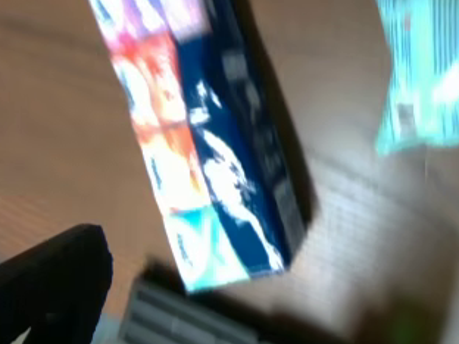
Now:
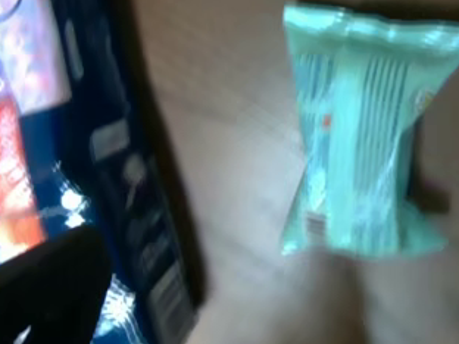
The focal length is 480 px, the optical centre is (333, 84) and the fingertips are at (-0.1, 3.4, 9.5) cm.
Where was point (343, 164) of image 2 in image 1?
[423, 55]
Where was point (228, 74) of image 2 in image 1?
[319, 15]
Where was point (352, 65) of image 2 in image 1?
out of view
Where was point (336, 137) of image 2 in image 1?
[415, 34]
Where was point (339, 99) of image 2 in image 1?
[414, 3]
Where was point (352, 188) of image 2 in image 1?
[433, 74]
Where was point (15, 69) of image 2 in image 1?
[171, 8]
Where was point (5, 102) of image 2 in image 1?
[163, 35]
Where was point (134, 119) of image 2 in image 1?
[249, 60]
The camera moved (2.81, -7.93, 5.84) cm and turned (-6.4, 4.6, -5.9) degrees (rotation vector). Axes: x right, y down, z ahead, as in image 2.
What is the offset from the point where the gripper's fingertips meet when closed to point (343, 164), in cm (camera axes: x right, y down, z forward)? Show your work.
Match in image 1: (423, 55)
Lens distortion: small
With the camera's turn undone = (423, 55) rotated by (6.4, -4.6, 5.9) degrees = (390, 9)
Disparity in y = 9 − 164 = -155 px
Pixels from centre = 9 − 84 = -75 px
Depth = (focal length × move down − pixels from centre × move ahead) / disparity = (480 × (-7.93) − (-75) × 5.84) / (-155) = (-3806.4 − (-438)) / (-155) = -3368.4 / (-155) = 21.7 cm
Right of the camera = (x − centre x) × depth / focal length = (343 − 333) × 21.7 / 480 = 0.5 cm
Down from the camera = (y − centre y) × depth / focal length = (164 − 84) × 21.7 / 480 = 3.6 cm
Offset = (right, down, depth) − fingertips = (0.5, 3.6, 21.7) − (-0.1, 3.4, 9.5) = (0.6, 0.2, 12.2) cm
Would closing now pinch that exact spot? no
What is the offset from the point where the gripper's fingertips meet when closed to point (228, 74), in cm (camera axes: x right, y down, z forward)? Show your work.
Match in image 1: (319, 15)
Lens distortion: small
With the camera's turn undone = (319, 15) rotated by (6.4, -4.6, 5.9) degrees = (290, -44)
Disparity in y = -44 − 74 = -118 px
Pixels from centre = -44 − 84 = -128 px
Depth = (focal length × move down − pixels from centre × move ahead) / disparity = (480 × (-7.93) − (-128) × 5.84) / (-118) = (-3806.4 − (-747.52)) / (-118) = -3058.88 / (-118) = 25.9 cm
Right of the camera = (x − centre x) × depth / focal length = (228 − 333) × 25.9 / 480 = -5.7 cm
Down from the camera = (y − centre y) × depth / focal length = (74 − 84) × 25.9 / 480 = -0.5 cm
Offset = (right, down, depth) − fingertips = (-5.7, -0.5, 25.9) − (-0.1, 3.4, 9.5) = (-5.6, -3.9, 16.4) cm
Would closing now pinch that exact spot? no
